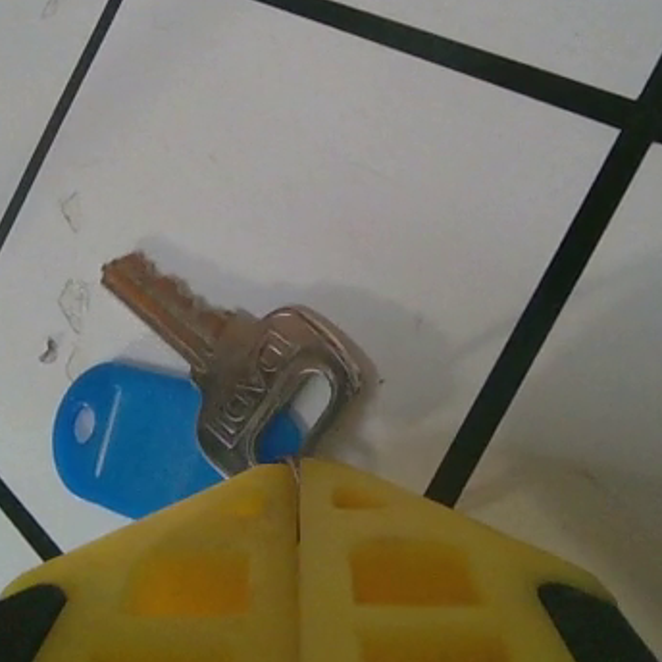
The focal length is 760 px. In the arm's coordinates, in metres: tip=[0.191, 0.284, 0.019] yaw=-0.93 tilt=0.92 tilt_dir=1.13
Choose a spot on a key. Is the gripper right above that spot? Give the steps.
Key: pixel (216, 343)
Spot straight below the gripper: (337, 502)
Error right in the image ~ -0.018 m
Error up in the image ~ 0.022 m
Image right, in the arm's axes = (cos(yaw), sin(yaw)) = (cos(-0.93), sin(-0.93)) = (0.598, -0.802)
Image up, in the arm's axes = (-sin(yaw), cos(yaw)) = (0.802, 0.598)
Move = error right * image right + error up * image up = -0.018 * (0.598, -0.802) + 0.022 * (0.802, 0.598) = (0.007, 0.028) m
New position = tip + move = (0.191, 0.284) + (0.007, 0.028) = (0.198, 0.312) m
Length of the move = sqrt(0.007**2 + 0.028**2) = 0.029 m
Lined up (within 0.02 m)? 0.029 >= 0.02, so no
